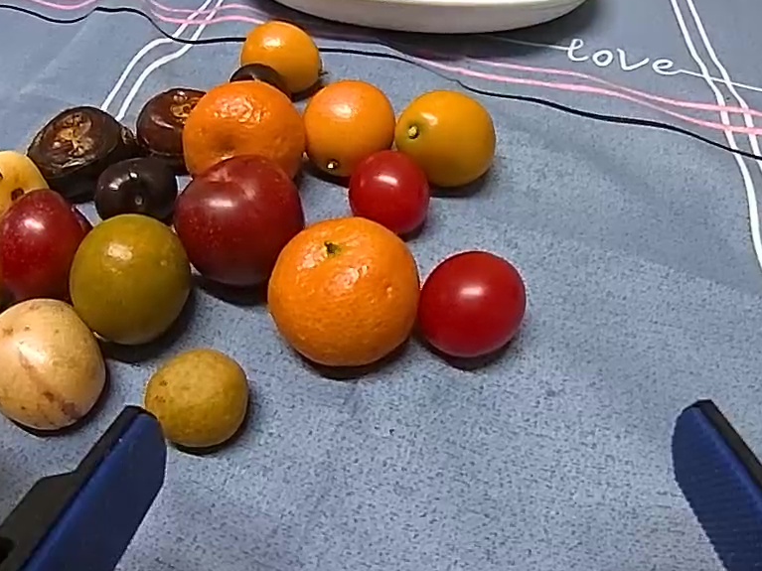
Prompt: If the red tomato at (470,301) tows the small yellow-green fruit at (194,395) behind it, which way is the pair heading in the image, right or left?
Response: Right.

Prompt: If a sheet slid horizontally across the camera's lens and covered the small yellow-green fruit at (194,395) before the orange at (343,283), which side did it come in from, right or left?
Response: Left.

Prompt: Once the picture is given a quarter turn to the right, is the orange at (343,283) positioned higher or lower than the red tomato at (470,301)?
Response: Higher.

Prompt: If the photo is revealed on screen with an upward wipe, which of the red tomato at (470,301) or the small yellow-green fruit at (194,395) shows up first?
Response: The small yellow-green fruit.

